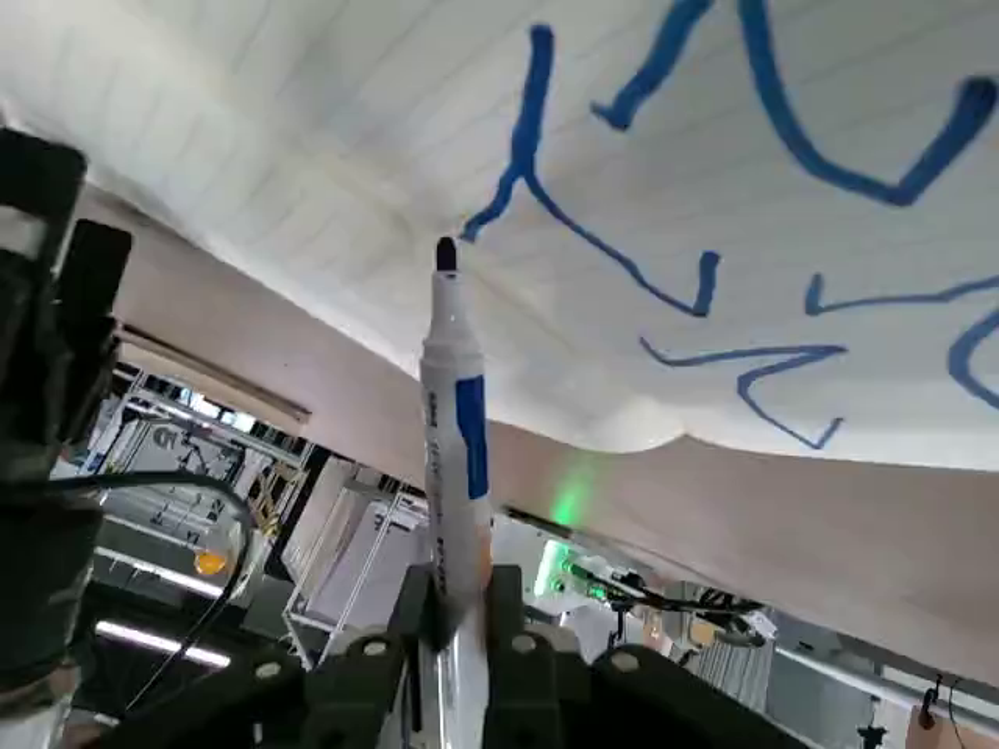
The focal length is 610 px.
Prompt: Along whichever side is longest, how long is the marker?
Response: 3.3 in

Prompt: how wide would u say the marker is
Response: 0.5 in

Prompt: What's the range from the camera to the marker?
Response: 4.8 in

